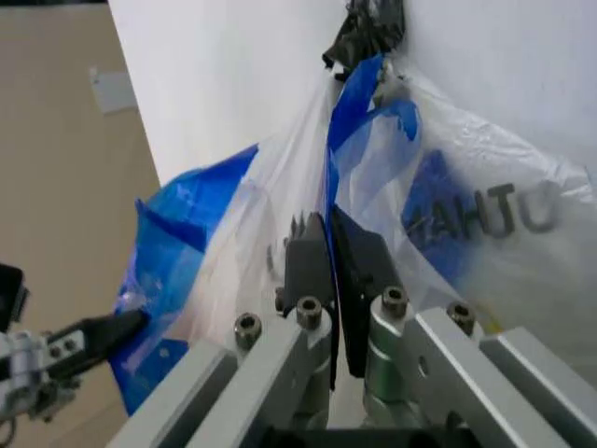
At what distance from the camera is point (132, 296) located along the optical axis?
0.20 meters

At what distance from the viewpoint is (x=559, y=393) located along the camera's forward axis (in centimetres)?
6.0

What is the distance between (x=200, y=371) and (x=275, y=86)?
407 millimetres

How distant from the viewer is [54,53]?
1.86 metres

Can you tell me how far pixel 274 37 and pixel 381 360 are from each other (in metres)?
0.40

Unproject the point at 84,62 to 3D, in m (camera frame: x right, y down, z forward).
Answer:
(-1.362, -0.799, 1.940)

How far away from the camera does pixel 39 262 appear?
1702 millimetres

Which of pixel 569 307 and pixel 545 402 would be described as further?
pixel 569 307

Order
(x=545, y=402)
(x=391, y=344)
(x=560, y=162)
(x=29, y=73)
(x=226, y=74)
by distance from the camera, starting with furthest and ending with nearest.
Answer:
(x=29, y=73), (x=226, y=74), (x=560, y=162), (x=391, y=344), (x=545, y=402)

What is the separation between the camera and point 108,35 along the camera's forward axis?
2036 mm

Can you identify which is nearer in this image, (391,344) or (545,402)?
(545,402)

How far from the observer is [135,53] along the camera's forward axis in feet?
2.73

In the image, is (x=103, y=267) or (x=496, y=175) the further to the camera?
(x=103, y=267)

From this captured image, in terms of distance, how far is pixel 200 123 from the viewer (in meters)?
0.64

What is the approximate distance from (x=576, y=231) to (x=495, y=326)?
82 mm

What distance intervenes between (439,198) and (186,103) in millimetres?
573

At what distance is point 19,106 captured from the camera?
1732mm

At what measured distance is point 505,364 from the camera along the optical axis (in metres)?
0.07

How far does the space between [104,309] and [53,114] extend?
3.080 ft

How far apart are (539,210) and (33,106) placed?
7.785 ft

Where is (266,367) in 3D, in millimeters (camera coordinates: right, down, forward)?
(-6, 23, 67)

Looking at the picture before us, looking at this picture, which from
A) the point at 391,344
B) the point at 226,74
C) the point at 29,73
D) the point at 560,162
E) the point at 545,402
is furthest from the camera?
the point at 29,73

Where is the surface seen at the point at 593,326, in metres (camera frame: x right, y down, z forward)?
(0.210, 0.052, 0.209)
